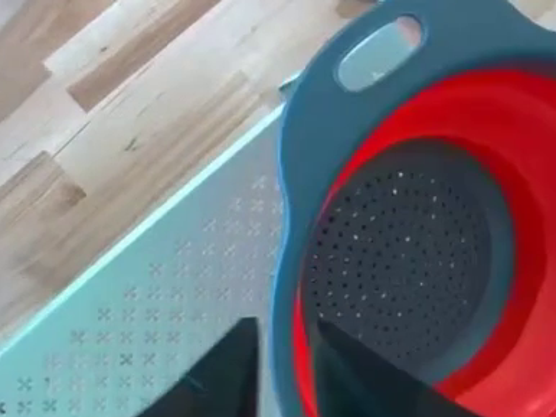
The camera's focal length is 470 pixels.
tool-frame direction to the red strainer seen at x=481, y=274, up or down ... down
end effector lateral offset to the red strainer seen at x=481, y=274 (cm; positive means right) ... 12.9
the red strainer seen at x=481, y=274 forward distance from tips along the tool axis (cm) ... 15.3
